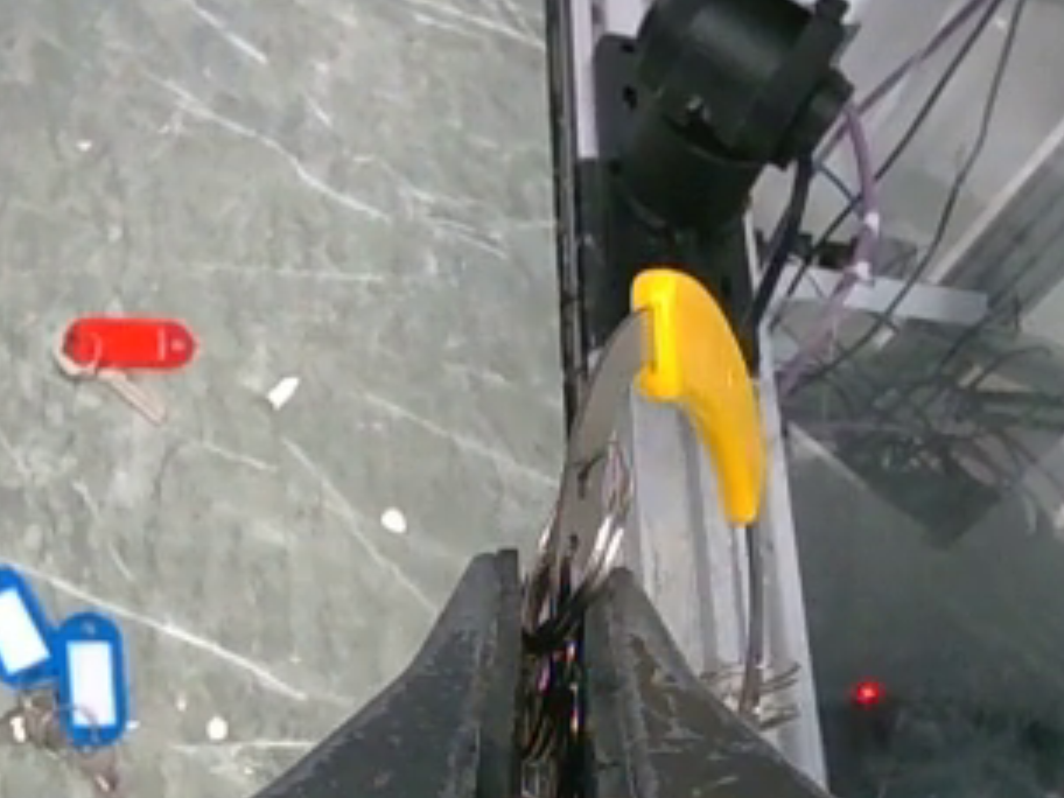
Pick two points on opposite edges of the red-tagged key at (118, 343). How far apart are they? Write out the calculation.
Real span ≈ 5.0 cm
Edges: (64, 343), (194, 343)
Span in pixels = 194 - 64 = 130 px
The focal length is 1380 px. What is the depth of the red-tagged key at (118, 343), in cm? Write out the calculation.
Depth = focal length · real span / span in pixels = 1380 · 5.0 / 130 = 53.1 cm
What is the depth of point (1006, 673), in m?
0.61
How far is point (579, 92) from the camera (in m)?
0.69
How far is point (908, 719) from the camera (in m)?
0.58
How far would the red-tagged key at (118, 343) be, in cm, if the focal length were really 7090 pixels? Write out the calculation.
Depth = focal length · real span / span in pixels = 7090 · 5.0 / 130 = 272.7 cm
